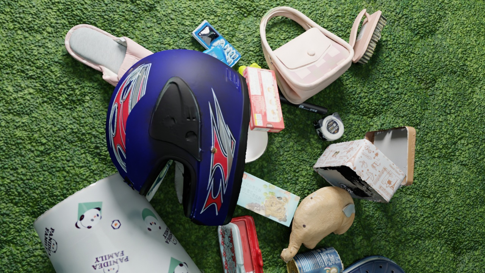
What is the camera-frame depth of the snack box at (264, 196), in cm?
80.8
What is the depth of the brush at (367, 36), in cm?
91.0
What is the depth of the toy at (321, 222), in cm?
80.0
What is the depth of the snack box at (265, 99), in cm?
79.1
